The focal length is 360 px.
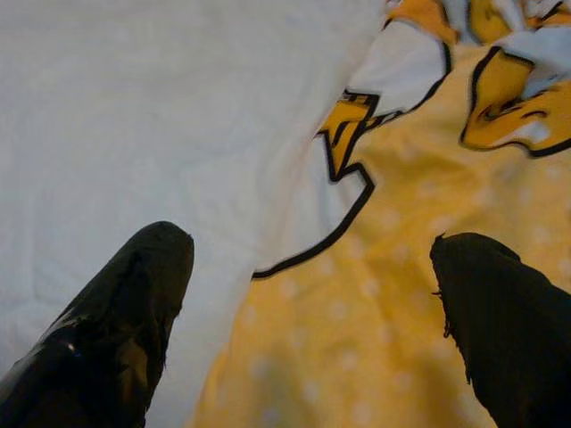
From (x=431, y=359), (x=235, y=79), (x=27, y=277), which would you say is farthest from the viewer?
(x=235, y=79)

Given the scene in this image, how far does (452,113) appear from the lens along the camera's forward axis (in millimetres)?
221

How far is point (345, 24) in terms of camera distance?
1.382 ft

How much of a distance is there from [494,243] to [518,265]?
0.01 metres

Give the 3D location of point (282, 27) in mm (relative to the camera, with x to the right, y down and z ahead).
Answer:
(-3, -220, 426)

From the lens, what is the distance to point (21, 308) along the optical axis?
0.24 metres

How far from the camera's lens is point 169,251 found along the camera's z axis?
0.285ft

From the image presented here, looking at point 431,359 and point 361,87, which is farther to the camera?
point 361,87

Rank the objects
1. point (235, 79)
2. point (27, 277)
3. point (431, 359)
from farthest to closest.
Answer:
point (235, 79) → point (27, 277) → point (431, 359)

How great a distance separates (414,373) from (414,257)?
0.187 ft

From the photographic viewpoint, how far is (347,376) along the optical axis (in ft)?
0.60

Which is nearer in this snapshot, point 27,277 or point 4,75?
point 27,277

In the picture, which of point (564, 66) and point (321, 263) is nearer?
point (321, 263)

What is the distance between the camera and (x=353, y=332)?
0.19 metres

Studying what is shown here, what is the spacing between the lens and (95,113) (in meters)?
0.34

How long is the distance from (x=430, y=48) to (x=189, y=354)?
10.37 inches

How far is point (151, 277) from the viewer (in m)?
0.07

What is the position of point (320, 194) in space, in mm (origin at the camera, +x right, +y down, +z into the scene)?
(23, -11, 231)

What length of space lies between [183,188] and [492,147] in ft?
0.70

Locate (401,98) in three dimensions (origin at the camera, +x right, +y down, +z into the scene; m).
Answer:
(0.080, -0.078, 0.249)

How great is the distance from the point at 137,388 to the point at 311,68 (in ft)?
1.16

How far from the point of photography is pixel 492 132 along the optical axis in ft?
0.76

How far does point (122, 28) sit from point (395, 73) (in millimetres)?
355
